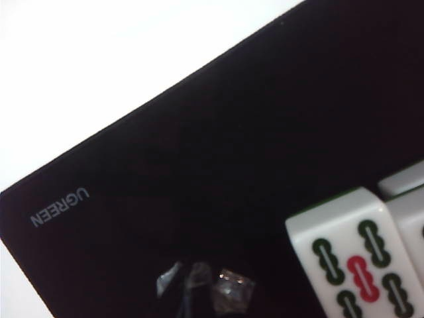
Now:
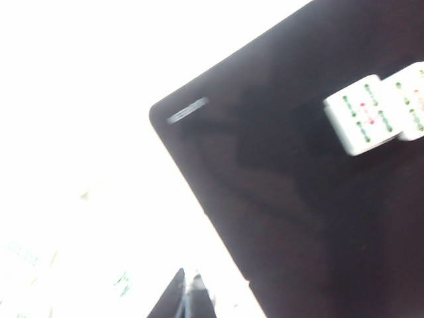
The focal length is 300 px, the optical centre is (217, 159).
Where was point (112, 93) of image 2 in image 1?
out of view
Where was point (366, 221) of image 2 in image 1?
out of view
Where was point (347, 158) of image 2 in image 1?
hidden
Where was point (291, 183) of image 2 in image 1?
out of view
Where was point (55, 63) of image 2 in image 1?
out of view
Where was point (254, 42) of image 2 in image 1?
[161, 96]
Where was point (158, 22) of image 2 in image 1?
out of view
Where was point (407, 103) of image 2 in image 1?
out of view
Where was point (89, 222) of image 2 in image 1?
out of view
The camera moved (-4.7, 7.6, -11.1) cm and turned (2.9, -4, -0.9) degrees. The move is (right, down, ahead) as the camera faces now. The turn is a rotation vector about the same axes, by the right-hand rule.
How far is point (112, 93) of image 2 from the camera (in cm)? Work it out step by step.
In image 1: out of view, so can't triangulate
Depth ≈ 28.3 cm
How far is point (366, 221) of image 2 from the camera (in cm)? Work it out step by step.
In image 1: out of view, so can't triangulate
Depth ≈ 25.5 cm
